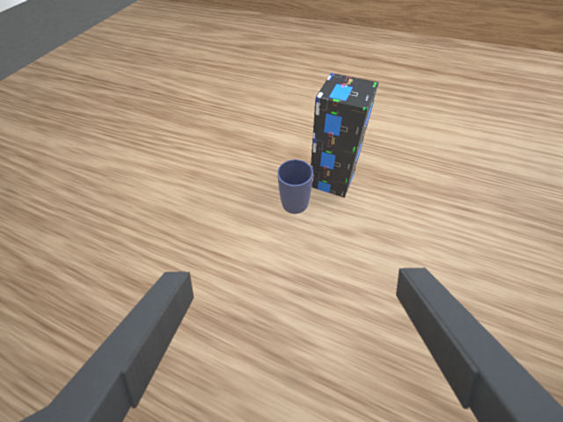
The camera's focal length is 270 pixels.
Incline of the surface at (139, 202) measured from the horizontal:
0 degrees
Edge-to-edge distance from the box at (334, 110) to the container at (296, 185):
0.014 m
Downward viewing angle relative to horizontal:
56 degrees
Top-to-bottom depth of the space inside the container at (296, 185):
0.062 m
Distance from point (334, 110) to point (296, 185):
0.095 m
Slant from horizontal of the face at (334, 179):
90 degrees
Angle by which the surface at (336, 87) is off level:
0 degrees
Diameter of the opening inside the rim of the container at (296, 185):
0.042 m
